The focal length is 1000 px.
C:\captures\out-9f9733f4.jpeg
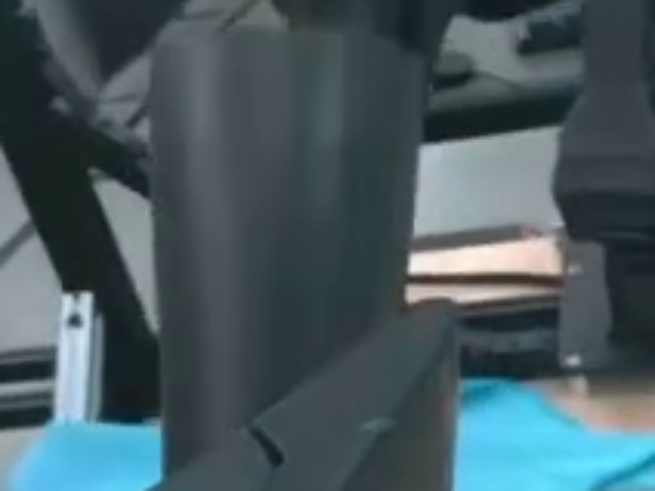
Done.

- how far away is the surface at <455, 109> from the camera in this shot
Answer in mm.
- Its depth is about 950 millimetres.
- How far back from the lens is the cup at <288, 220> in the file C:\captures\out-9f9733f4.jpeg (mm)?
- Roughly 278 millimetres.
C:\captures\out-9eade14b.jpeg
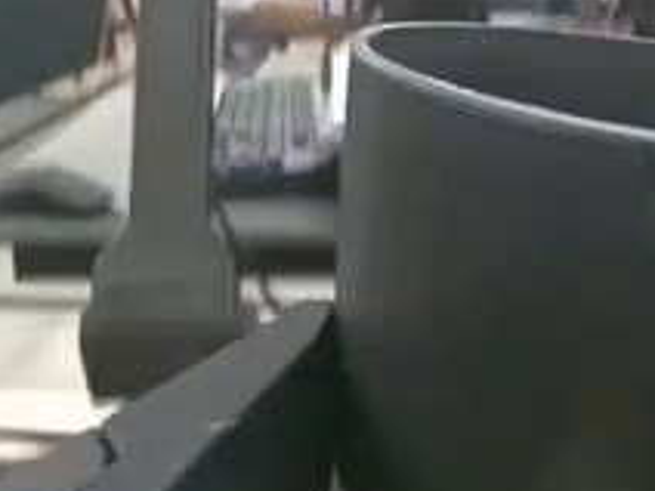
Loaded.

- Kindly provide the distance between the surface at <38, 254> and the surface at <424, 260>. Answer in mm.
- Best guess: 880 millimetres.
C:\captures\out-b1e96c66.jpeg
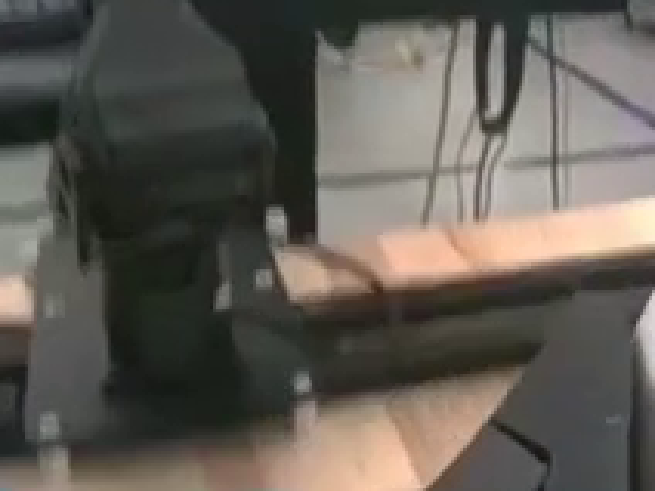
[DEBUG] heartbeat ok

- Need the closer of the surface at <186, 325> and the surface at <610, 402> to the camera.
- That would be the surface at <610, 402>.
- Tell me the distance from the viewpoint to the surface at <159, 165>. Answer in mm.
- Depth: 430 millimetres.
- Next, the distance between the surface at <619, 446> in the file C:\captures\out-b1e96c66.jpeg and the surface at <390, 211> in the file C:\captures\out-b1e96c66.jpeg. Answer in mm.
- Somewhere around 2582 millimetres.
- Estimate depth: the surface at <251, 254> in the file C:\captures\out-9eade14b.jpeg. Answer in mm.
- 957 millimetres, roughly.
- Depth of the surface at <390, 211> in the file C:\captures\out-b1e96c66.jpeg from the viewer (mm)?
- Depth: 2646 millimetres.
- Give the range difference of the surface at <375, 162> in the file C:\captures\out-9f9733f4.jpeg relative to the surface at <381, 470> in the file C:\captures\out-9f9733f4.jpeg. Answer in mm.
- Just about 210 millimetres.
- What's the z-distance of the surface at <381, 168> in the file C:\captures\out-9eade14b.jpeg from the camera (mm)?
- It's about 89 millimetres away.
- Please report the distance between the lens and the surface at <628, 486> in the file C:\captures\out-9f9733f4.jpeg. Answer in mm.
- About 553 millimetres.
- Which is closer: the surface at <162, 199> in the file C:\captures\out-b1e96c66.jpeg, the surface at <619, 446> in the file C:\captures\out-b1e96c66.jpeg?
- The surface at <619, 446> in the file C:\captures\out-b1e96c66.jpeg.
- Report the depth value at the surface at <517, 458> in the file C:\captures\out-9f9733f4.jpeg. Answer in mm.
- 589 millimetres or so.
